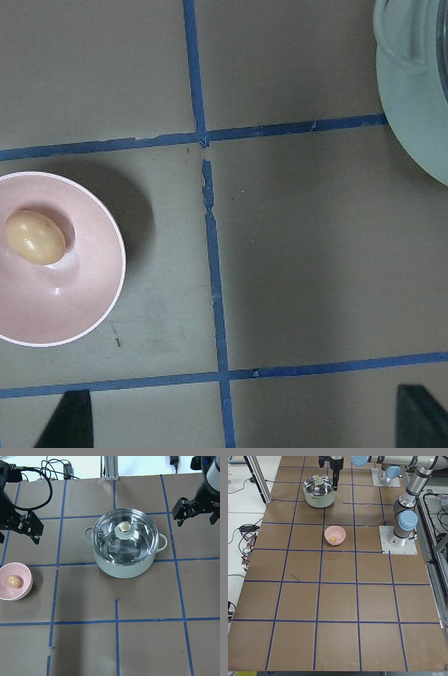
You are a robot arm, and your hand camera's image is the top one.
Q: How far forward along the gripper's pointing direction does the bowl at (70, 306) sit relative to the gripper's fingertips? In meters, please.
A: Approx. 0.303 m.
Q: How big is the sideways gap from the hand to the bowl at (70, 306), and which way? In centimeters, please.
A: Left: 13.6 cm.
